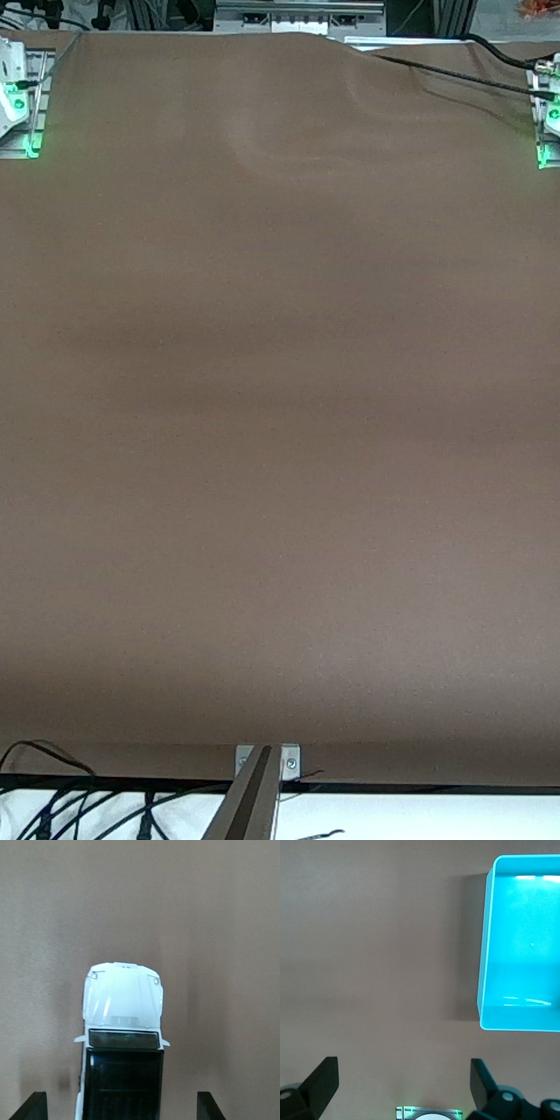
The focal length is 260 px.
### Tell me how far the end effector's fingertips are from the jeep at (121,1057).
Approx. 1.6 in.

